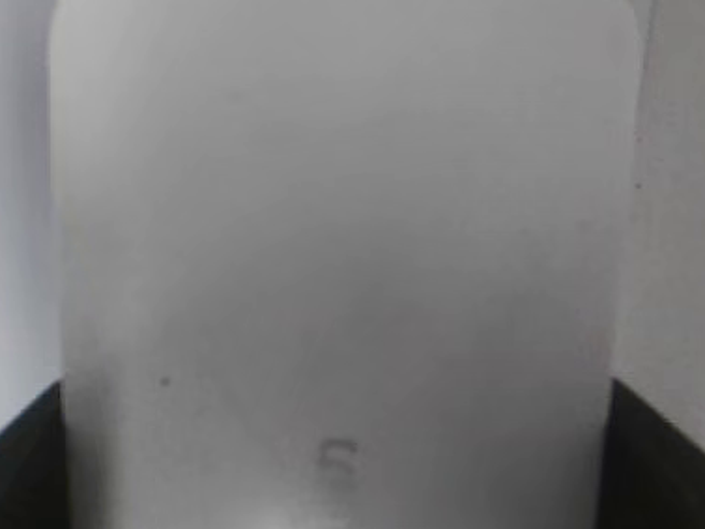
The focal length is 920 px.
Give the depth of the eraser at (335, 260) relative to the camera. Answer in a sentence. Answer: Seen from the camera, the eraser at (335, 260) lies at a depth of 95 mm.
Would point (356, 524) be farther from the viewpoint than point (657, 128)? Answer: No
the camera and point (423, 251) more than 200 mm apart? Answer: No
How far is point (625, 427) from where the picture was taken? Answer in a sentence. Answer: In camera coordinates, point (625, 427) has a depth of 103 mm.
